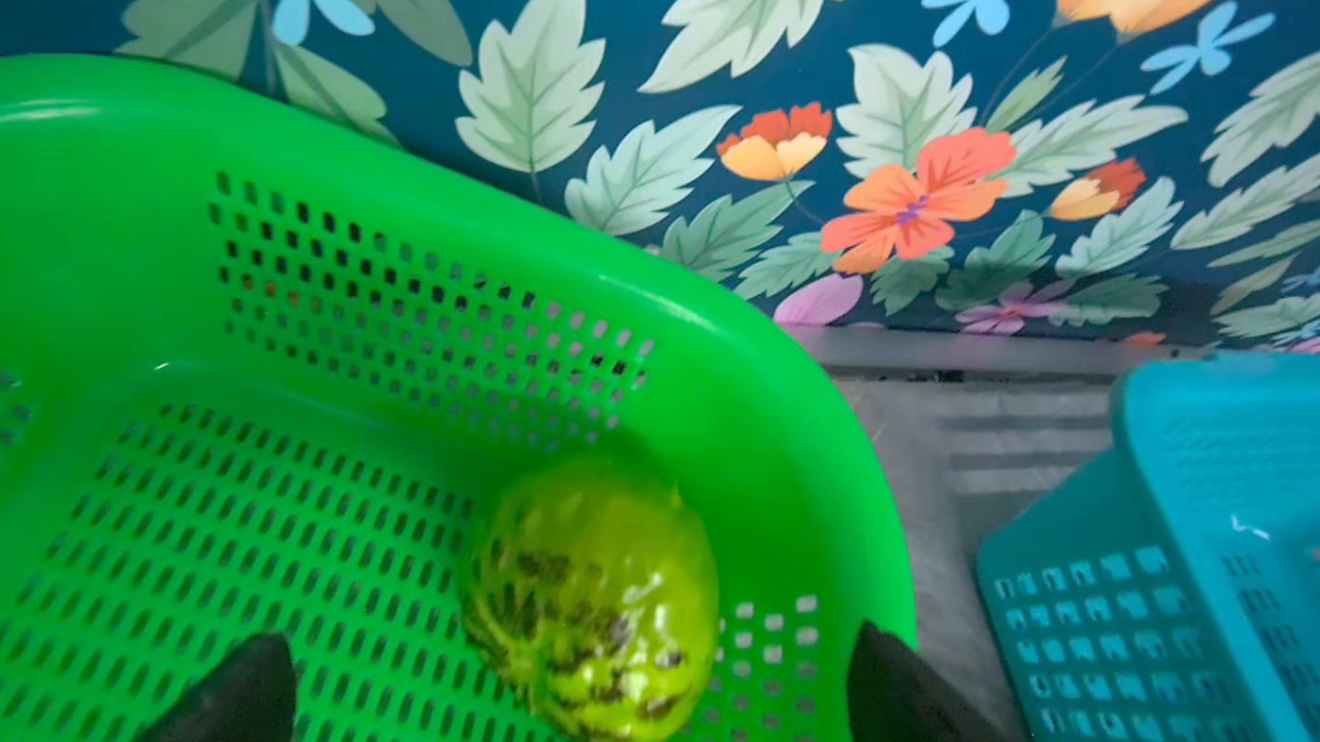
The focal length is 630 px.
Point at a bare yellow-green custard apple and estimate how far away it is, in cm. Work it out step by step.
Position in the image: (591, 592)
Opposite edges: (501, 676), (703, 528)
Span in the image = √((703 − 501)² + (676 − 528)²) = 250 px
Real span ≈ 6.7 cm
Distance = focal length × real span ÷ span in the image = 630 × 6.7 ÷ 250 = 16.9 cm
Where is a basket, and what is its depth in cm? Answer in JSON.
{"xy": [139, 356], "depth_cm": 21.3}
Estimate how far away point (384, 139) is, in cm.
20.4
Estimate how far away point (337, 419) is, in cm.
22.8
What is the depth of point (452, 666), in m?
0.203
